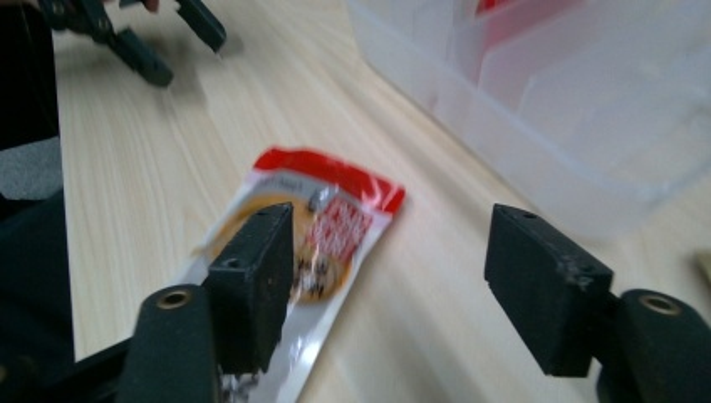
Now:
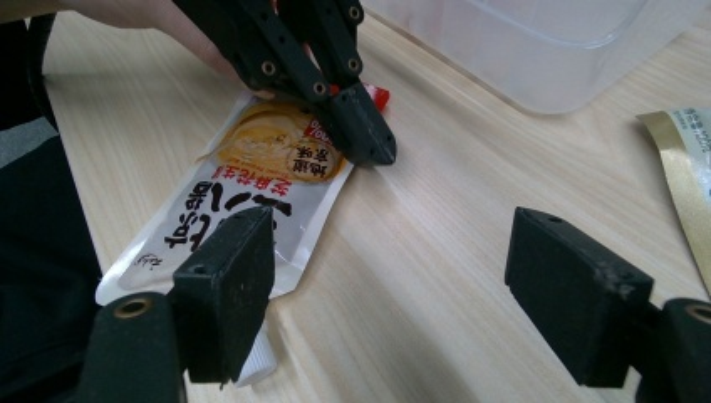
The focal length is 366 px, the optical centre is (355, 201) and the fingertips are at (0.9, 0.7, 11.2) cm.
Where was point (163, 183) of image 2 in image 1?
[156, 273]
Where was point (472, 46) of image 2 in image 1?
[500, 149]
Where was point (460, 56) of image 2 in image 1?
[487, 154]
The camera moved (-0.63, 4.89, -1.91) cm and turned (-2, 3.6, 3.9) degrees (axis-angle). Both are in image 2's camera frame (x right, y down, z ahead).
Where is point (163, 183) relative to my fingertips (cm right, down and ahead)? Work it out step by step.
Same point in image 1: (156, 273)
Lens distortion: small
Corrected for the turn = (156, 273) rotated by (2, -3.6, -3.9) degrees = (132, 277)
Parallax in y = 277 - 183 = 94 px
Pixels from centre = 277 - 201 = 76 px
Depth = (focal length * move down - pixels from centre * move ahead) / parallax = (366 * 4.89 - 76 * (-1.91)) / 94 = (1789.74 - (-145.16)) / 94 = 1934.9 / 94 = 20.6 cm
Right of the camera = (x - centre x) * depth / focal length = (163 - 355) * 20.6 / 366 = -10.8 cm
Down from the camera = (y - centre y) * depth / focal length = (183 - 201) * 20.6 / 366 = -1.0 cm
Offset = (right, down, depth) - fingertips = (-10.8, -1.0, 20.6) - (0.9, 0.7, 11.2) = (-11.7, -1.7, 9.4) cm
Between the fingers? no
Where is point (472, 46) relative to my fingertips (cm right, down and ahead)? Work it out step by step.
Same point in image 1: (500, 149)
Lens distortion: small
Corrected for the turn = (500, 149) rotated by (2, -3.6, -3.9) degrees = (471, 128)
Parallax in y = 128 - 46 = 82 px
Pixels from centre = 128 - 201 = -73 px
Depth = (focal length * move down - pixels from centre * move ahead) / parallax = (366 * 4.89 - (-73) * (-1.91)) / 82 = (1789.74 - 139.43) / 82 = 1650.31 / 82 = 20.1 cm
Right of the camera = (x - centre x) * depth / focal length = (472 - 355) * 20.1 / 366 = 6.4 cm
Down from the camera = (y - centre y) * depth / focal length = (46 - 201) * 20.1 / 366 = -8.5 cm
Offset = (right, down, depth) - fingertips = (6.4, -8.5, 20.1) - (0.9, 0.7, 11.2) = (5.5, -9.2, 8.9) cm
Between the fingers? no
